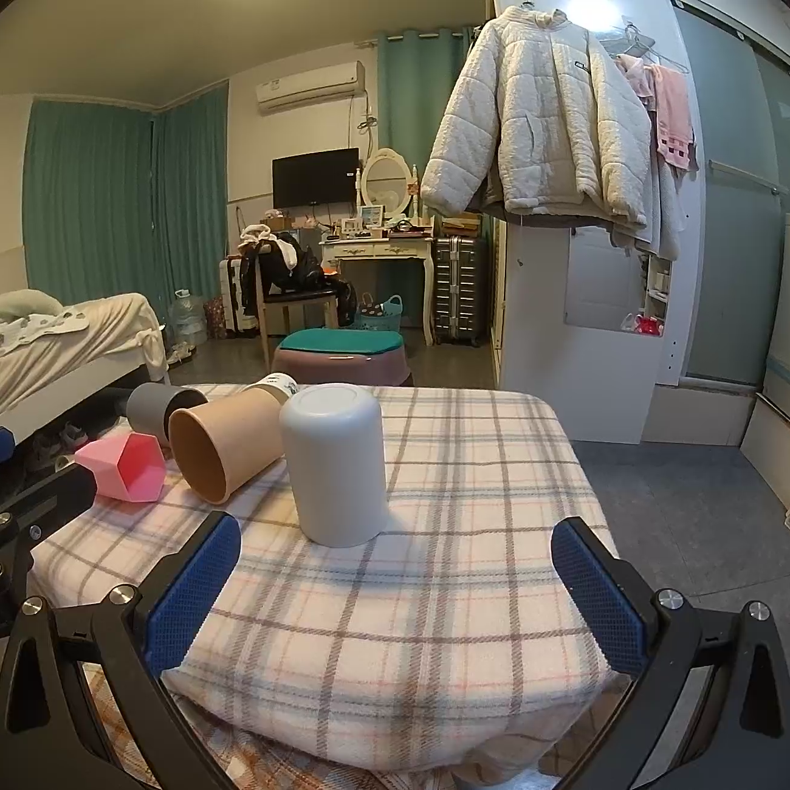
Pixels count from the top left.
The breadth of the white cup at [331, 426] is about 0.06 m.
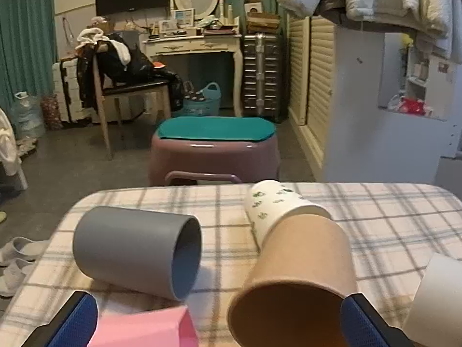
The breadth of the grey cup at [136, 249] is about 0.06 m.
